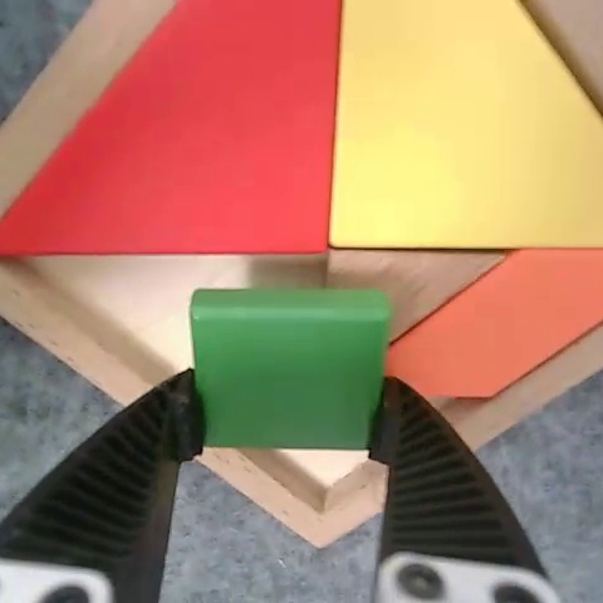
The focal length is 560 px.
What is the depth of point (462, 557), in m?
0.078
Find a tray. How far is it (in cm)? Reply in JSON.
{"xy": [34, 140], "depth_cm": 10.1}
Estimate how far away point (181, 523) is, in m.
0.156
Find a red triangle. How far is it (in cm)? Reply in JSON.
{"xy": [192, 140], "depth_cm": 9.9}
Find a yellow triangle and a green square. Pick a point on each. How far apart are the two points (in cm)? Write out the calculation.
Yellow triangle: at (455, 126), depth: about 9.8 cm
Green square: at (285, 364), depth: about 10.4 cm
Offset across the image: about 5.1 cm
Depth offset = 10.4 - 9.8 = 0.6 cm
Distance = sqrt(offset across the image^2 + depth offset^2) = sqrt(5.1^2 + 0.6^2) = 5.1 cm
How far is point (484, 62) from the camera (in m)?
0.094
